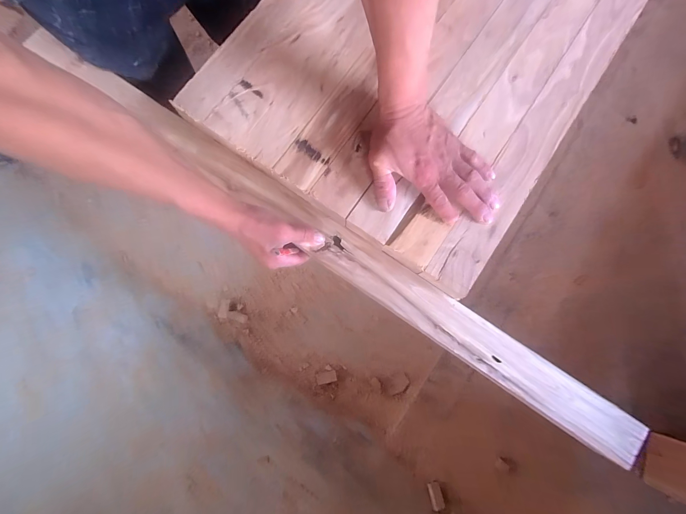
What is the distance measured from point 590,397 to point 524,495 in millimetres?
812

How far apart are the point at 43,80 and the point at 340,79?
1.052 ft

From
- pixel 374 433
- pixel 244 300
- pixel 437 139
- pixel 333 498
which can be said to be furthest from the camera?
pixel 244 300

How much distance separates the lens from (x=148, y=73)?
494 millimetres

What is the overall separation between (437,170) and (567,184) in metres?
1.134

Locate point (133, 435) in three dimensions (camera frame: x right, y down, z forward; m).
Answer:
(-0.585, 0.498, 0.820)

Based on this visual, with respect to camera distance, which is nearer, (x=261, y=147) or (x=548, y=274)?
(x=261, y=147)

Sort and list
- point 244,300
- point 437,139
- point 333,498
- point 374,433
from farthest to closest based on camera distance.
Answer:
point 244,300 → point 374,433 → point 333,498 → point 437,139

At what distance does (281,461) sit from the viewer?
0.831 m

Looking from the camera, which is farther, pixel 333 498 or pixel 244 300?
pixel 244 300

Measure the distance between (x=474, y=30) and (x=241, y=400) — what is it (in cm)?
102.5

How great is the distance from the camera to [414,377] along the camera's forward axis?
37.71 inches

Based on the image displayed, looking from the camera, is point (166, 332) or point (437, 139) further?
point (166, 332)

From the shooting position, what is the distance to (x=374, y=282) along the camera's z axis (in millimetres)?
409

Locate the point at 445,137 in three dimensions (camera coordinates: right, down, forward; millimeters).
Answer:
(129, -151, 372)

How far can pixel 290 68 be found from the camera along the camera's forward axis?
427 millimetres

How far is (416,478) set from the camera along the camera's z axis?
88.5 cm

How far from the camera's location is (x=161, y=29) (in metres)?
0.476

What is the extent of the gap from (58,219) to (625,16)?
1543 millimetres

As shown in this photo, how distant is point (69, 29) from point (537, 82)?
66.5 cm

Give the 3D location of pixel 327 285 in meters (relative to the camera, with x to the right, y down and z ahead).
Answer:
(-0.054, 0.098, 1.023)

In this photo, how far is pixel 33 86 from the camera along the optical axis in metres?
0.239

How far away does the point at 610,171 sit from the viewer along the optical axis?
46.14 inches
